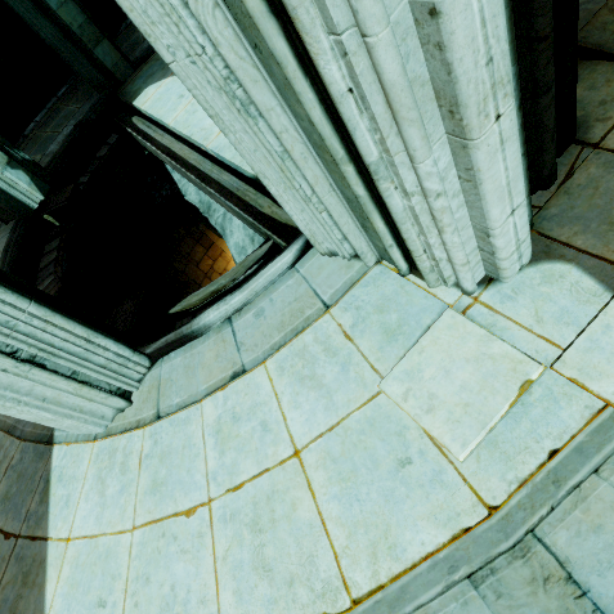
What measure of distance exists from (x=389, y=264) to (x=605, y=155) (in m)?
1.74

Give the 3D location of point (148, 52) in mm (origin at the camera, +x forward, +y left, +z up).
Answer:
(9881, 3419, 5530)

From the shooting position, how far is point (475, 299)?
9.64 ft

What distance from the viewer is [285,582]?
8.57ft

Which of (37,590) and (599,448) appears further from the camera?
(37,590)

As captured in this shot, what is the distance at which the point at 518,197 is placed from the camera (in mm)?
2390

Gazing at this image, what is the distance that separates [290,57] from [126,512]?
12.2 ft

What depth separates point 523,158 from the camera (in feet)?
8.19

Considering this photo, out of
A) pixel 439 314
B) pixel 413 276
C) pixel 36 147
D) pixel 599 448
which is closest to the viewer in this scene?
pixel 599 448

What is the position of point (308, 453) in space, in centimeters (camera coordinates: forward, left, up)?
(300, -2, -111)

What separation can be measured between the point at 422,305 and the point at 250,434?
5.72ft

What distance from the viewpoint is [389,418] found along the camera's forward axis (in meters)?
2.81

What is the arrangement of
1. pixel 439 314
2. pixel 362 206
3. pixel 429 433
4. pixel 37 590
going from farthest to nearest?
pixel 37 590 → pixel 439 314 → pixel 362 206 → pixel 429 433

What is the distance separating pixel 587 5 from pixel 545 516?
14.5 feet

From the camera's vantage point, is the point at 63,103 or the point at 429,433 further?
the point at 63,103

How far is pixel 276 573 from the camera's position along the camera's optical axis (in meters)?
2.67

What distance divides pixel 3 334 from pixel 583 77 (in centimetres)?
512

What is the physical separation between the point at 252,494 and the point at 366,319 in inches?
64.2

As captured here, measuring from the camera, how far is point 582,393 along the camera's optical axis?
7.50ft

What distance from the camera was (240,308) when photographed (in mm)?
4174

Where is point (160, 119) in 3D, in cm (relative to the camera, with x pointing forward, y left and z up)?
(789, 257, 330)

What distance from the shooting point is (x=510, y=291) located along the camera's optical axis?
2.83m

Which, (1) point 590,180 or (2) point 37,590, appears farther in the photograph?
(2) point 37,590
